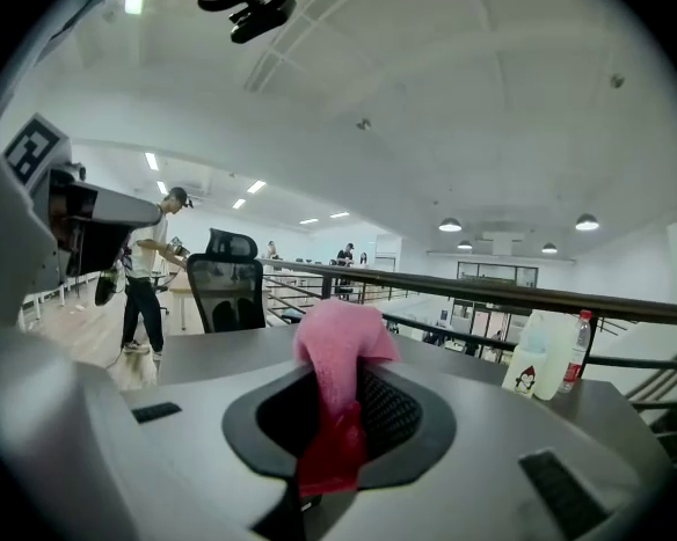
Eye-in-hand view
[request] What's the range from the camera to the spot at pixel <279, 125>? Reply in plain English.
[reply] The distance from the camera to the spot at pixel <279, 125> comes out to 2.14 meters.
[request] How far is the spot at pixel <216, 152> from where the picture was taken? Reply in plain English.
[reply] The picture puts the spot at pixel <216, 152> at a depth of 1.74 meters.
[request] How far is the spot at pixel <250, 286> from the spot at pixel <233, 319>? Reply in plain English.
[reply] Measured in 3D, the distance from the spot at pixel <250, 286> to the spot at pixel <233, 319> is 0.23 meters.
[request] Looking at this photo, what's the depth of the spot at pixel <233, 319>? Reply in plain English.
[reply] Relative to the camera, the spot at pixel <233, 319> sits at a depth of 0.89 meters.
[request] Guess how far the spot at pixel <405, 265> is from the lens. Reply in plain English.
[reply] The spot at pixel <405, 265> lies at roughly 6.00 meters from the camera.
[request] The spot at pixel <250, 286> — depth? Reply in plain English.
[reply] The range from the camera to the spot at pixel <250, 286> is 1.04 meters.
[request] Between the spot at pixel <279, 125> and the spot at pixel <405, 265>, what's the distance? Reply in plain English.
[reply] The estimated distance from the spot at pixel <405, 265> to the spot at pixel <279, 125> is 5.45 meters.
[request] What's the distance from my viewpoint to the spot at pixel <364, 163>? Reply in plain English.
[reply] Along the camera's viewing axis, the spot at pixel <364, 163> is 3.35 meters out.
